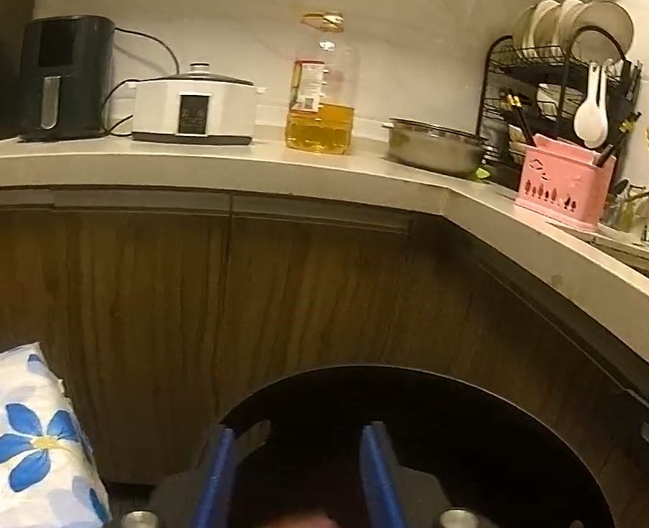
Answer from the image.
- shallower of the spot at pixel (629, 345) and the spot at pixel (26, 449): The spot at pixel (26, 449).
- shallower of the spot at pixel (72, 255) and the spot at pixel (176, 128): The spot at pixel (72, 255).
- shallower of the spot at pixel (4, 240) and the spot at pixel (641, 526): The spot at pixel (641, 526).
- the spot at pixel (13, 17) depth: 819 mm.
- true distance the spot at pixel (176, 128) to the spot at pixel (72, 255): 332 mm.
